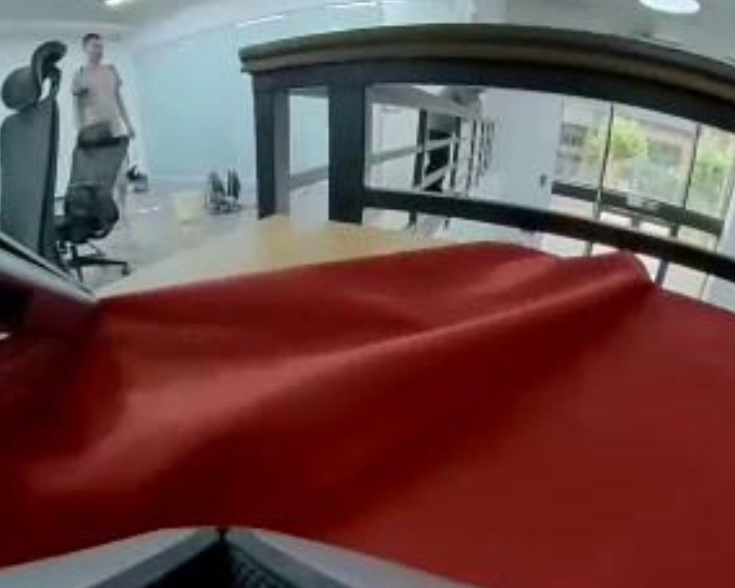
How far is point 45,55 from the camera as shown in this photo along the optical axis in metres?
0.710

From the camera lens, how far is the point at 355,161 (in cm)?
62.3

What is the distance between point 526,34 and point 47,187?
1010 mm

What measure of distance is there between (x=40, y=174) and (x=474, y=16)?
4.995 metres

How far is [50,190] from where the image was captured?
0.749 m

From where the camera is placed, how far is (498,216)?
1.973ft

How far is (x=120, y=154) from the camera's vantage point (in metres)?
2.187

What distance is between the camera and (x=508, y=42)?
0.480 meters

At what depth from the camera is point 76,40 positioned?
429.7 centimetres

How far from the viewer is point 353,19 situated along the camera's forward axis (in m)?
4.552

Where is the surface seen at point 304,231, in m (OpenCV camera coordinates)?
(-0.079, -0.081, 0.507)

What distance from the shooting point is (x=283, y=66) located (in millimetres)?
580

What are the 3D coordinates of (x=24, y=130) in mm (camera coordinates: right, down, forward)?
(-911, -509, 791)

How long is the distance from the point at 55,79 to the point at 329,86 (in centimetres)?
86.1

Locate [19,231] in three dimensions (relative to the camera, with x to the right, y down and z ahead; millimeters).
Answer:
(-949, -211, 812)

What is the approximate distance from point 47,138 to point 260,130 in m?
0.585

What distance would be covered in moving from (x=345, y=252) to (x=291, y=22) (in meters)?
5.552
